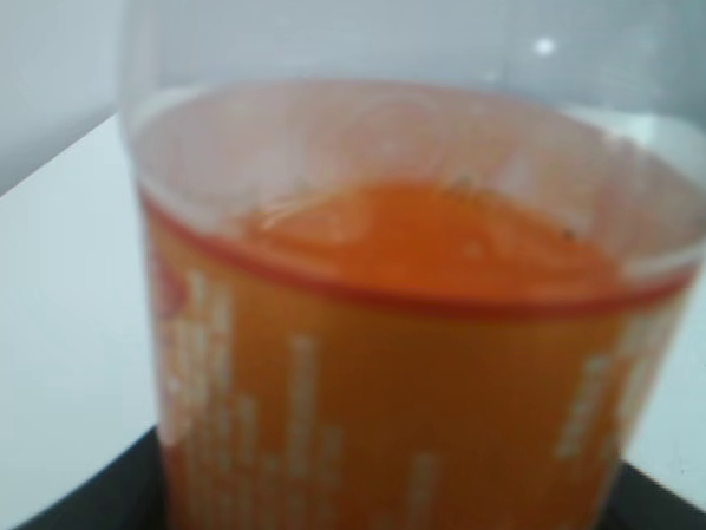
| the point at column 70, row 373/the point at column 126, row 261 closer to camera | The point at column 70, row 373. |
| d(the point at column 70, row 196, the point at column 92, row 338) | 16.2 centimeters. |
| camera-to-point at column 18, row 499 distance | 20.4 centimeters. |
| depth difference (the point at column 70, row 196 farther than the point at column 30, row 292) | 9.2 centimeters. |
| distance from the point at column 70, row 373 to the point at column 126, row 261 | 9.0 centimeters. |
